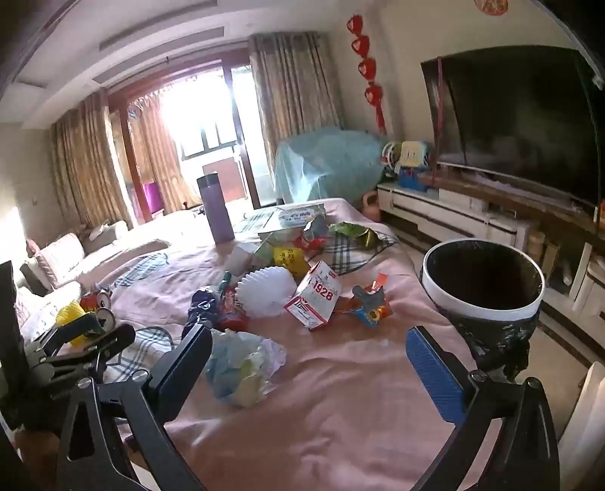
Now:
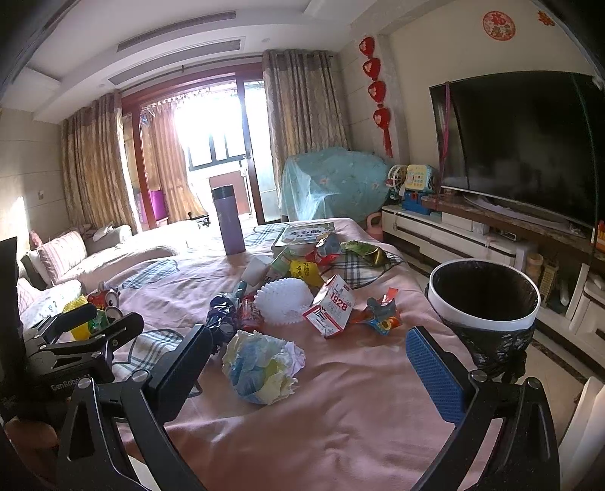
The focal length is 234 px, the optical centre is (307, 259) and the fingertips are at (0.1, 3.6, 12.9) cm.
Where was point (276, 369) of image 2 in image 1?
[249, 371]
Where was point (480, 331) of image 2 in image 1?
[479, 321]
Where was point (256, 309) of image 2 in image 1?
[238, 302]
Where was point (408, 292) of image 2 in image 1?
[401, 276]
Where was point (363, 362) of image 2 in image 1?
[349, 358]
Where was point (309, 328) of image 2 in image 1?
[291, 320]
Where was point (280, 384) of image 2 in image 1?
[254, 386]
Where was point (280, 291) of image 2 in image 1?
[261, 282]
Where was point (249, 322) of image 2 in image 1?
[230, 317]
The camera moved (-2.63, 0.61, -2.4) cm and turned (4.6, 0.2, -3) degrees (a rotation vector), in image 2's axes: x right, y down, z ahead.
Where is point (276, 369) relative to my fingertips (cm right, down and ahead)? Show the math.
In image 1: (249, 371)
Lens distortion: too large to triangulate
Depth ≈ 19.5 cm
Right of the camera ≈ -2.8 cm
Down from the camera ≈ 10.0 cm
Offset = (right, down, depth) − fingertips = (-2.8, 10.0, 19.5) − (0.1, 3.6, 12.9) = (-2.9, 6.4, 6.6) cm
Between the fingers? no
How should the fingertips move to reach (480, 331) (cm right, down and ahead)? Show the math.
In image 1: (479, 321)
Lens distortion: too large to triangulate
Depth ≈ 22.0 cm
Right of the camera ≈ 21.4 cm
Down from the camera ≈ 8.9 cm
Offset = (right, down, depth) − fingertips = (21.4, 8.9, 22.0) − (0.1, 3.6, 12.9) = (21.3, 5.3, 9.1) cm
Between the fingers? no
